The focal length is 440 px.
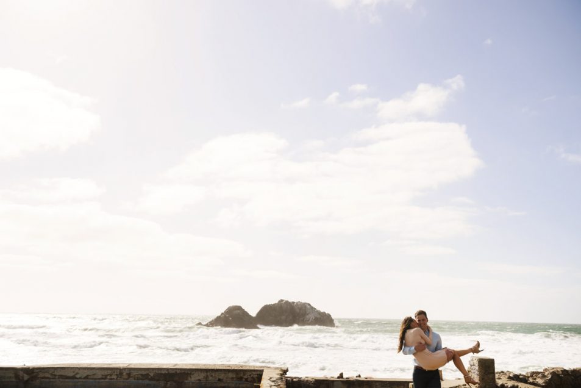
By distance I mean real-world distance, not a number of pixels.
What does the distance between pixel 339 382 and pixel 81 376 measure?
13.8 feet

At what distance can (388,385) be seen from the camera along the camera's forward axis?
24.4ft

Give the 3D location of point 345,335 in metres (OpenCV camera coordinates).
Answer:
(4.29, 10.90, 33.69)

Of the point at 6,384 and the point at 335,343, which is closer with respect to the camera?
the point at 6,384

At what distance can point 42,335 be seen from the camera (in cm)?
3178

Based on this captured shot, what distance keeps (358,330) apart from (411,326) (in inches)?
1638

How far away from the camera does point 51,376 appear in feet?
22.9

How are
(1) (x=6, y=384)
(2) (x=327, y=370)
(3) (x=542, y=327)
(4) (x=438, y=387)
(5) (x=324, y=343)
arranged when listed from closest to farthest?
(4) (x=438, y=387)
(1) (x=6, y=384)
(2) (x=327, y=370)
(5) (x=324, y=343)
(3) (x=542, y=327)

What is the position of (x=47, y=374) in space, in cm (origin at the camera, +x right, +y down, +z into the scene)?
(-390, 288, 698)

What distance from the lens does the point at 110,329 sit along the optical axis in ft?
127

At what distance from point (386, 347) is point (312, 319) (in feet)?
102

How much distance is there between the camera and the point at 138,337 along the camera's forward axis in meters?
29.4

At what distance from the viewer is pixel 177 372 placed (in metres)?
6.99

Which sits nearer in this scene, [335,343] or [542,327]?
[335,343]

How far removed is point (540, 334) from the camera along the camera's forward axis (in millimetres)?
39188

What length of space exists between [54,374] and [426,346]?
584 cm

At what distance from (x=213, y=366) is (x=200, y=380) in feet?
1.01

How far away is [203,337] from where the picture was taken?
3112 centimetres

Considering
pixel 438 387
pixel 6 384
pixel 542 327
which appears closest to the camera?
pixel 438 387

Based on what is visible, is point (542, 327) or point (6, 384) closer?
point (6, 384)

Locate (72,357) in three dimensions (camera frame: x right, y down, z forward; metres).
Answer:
(-10.21, 7.65, 20.45)

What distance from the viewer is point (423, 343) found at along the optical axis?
474 cm

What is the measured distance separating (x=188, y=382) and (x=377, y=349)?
66.2 feet
